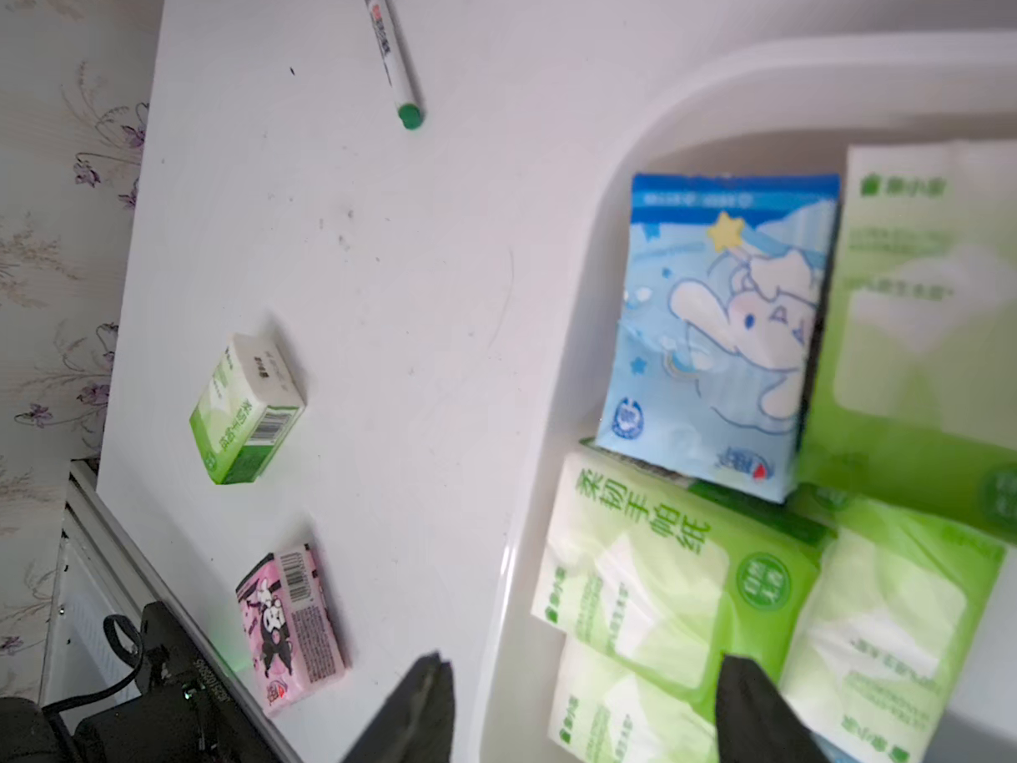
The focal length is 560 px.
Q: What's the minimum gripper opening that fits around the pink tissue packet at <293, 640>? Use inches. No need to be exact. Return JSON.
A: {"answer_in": 2}
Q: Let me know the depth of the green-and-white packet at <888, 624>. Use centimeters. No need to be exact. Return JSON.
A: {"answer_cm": 14}
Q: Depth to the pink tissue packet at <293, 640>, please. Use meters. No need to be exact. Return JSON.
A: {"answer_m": 0.30}
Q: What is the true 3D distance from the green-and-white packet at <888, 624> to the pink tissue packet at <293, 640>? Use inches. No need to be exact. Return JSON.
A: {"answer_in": 11}
